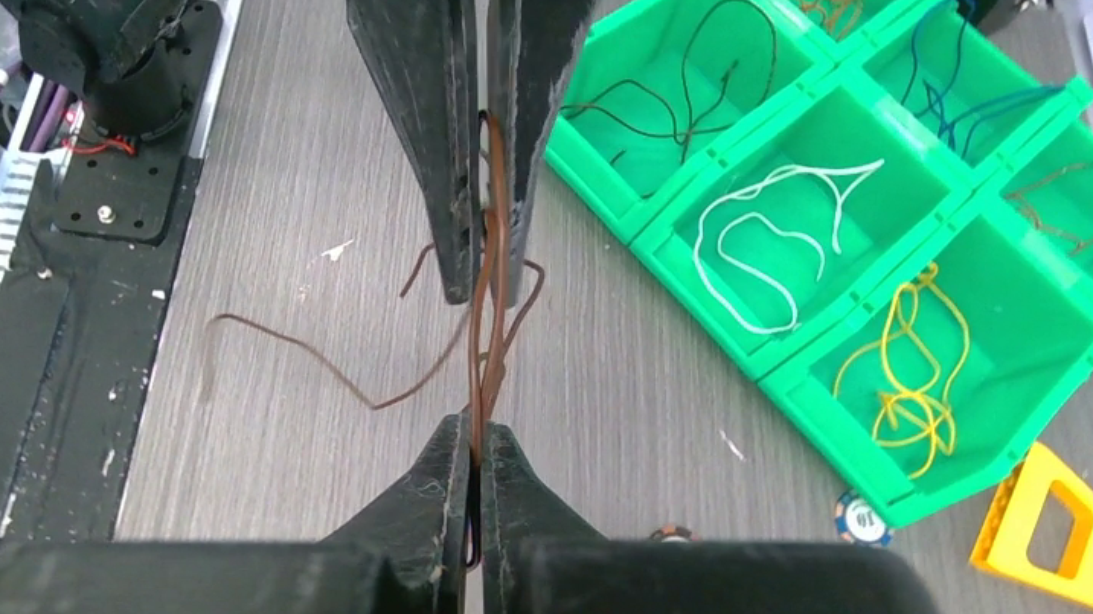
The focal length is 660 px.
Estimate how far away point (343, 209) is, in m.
0.456
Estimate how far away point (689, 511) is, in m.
0.418
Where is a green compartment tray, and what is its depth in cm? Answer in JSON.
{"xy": [1016, 290], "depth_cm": 42.7}
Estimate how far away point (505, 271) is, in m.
0.143
